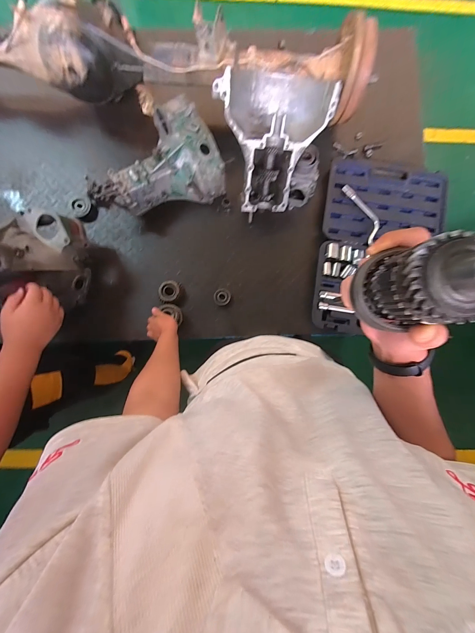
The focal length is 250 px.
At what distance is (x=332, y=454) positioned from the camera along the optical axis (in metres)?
0.221

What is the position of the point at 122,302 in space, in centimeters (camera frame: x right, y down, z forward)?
(-36.3, -4.5, 79.5)

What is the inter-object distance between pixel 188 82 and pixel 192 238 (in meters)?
0.441

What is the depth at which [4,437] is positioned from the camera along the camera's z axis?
41.5cm

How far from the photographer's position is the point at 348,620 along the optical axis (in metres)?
0.129

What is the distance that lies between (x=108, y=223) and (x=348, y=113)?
0.790m

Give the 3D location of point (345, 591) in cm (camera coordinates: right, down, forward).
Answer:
(5.9, 15.2, 13.8)

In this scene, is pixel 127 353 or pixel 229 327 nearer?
pixel 229 327

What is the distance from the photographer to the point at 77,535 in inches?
6.25

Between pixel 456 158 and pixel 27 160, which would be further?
pixel 456 158

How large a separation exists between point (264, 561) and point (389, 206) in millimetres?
943

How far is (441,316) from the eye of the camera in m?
0.153

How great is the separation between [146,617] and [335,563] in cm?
10.9

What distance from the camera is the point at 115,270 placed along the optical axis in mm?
780

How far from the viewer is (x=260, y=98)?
656 mm

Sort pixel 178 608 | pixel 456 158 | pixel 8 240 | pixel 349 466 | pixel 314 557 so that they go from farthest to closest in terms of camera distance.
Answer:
pixel 456 158 → pixel 8 240 → pixel 349 466 → pixel 314 557 → pixel 178 608

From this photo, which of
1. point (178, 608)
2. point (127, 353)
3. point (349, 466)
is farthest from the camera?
point (127, 353)

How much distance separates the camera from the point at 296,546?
0.160 meters

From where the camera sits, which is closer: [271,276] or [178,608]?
[178,608]

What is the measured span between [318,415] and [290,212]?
0.702 meters

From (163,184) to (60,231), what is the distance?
307 millimetres

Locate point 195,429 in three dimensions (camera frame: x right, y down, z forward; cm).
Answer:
(-4.2, 11.2, 24.8)

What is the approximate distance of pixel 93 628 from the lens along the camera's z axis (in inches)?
5.13
